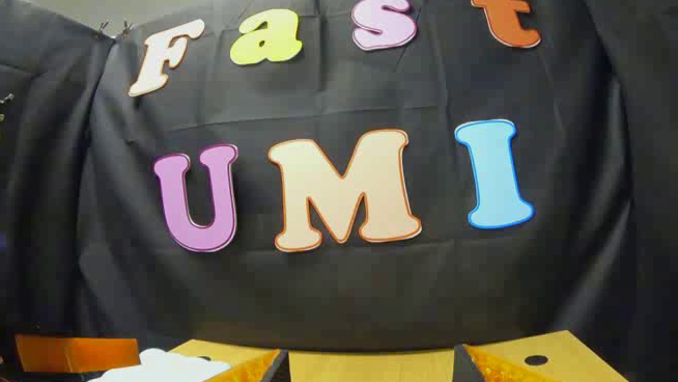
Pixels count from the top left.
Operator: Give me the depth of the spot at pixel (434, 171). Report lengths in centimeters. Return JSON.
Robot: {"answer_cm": 81.1}
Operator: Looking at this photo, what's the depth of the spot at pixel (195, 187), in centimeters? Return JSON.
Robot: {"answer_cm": 92.0}
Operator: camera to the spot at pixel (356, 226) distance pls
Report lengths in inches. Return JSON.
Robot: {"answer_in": 32.2}
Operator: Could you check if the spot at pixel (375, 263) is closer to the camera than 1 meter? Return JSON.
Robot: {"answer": true}
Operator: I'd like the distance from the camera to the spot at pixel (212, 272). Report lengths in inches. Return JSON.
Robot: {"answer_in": 34.9}
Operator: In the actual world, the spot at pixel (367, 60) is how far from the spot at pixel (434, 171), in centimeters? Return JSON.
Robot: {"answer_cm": 42.9}
